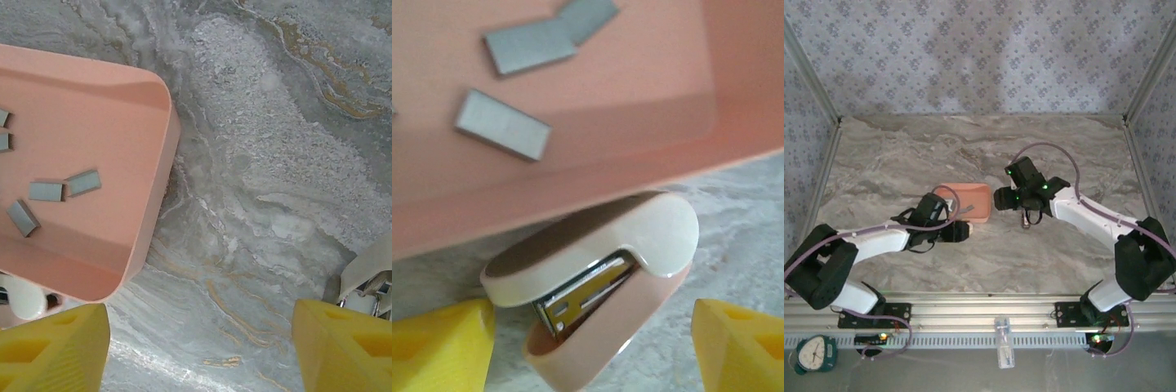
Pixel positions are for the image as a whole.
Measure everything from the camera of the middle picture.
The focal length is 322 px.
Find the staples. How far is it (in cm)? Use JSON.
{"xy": [504, 123], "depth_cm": 9.5}
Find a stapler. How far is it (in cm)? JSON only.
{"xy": [601, 269], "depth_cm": 9.2}
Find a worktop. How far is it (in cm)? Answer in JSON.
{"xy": [781, 237], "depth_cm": 16.9}
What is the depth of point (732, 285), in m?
0.151
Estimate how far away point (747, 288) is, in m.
0.156
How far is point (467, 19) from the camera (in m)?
0.094
